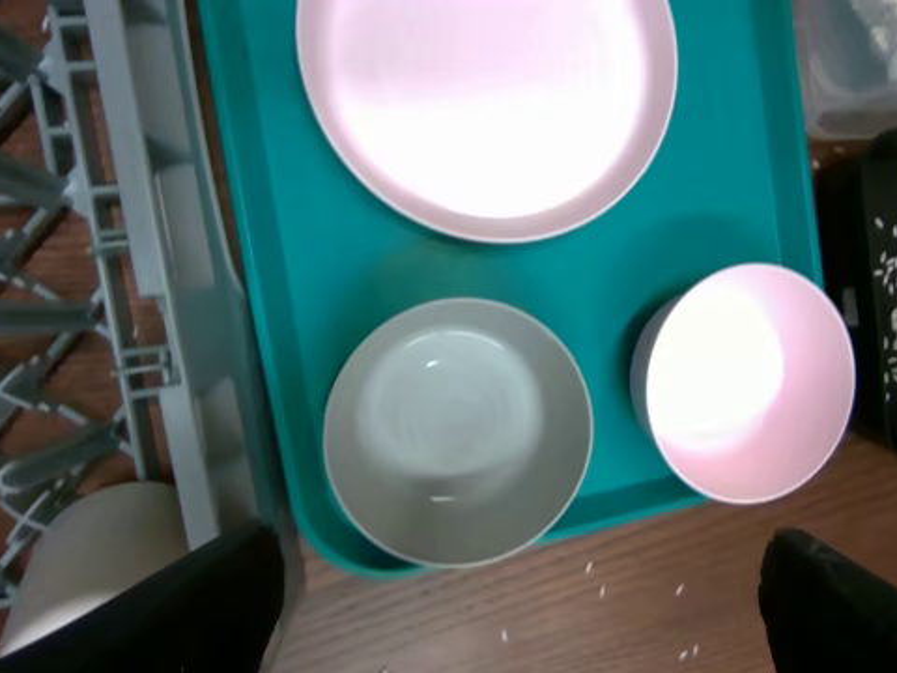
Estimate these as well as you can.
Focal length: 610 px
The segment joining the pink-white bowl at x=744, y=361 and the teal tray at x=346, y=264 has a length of 9 in.
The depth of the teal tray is 12 in.
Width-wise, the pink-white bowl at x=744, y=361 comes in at 5 in.
